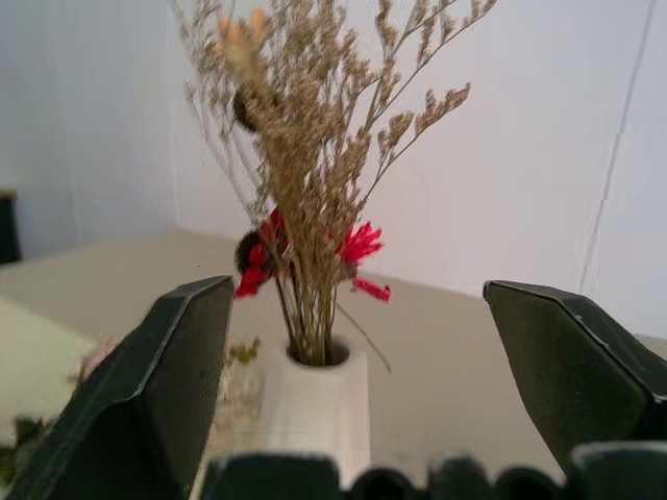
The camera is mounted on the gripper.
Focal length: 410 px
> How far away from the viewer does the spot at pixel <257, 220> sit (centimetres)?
18.2 cm.
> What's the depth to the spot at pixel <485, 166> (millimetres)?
598 mm.
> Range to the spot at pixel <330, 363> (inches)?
7.8 in.
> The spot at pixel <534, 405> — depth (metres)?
0.084 m.
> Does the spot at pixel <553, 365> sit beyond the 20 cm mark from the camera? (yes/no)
No.
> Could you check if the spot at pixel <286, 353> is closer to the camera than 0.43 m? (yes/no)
Yes.
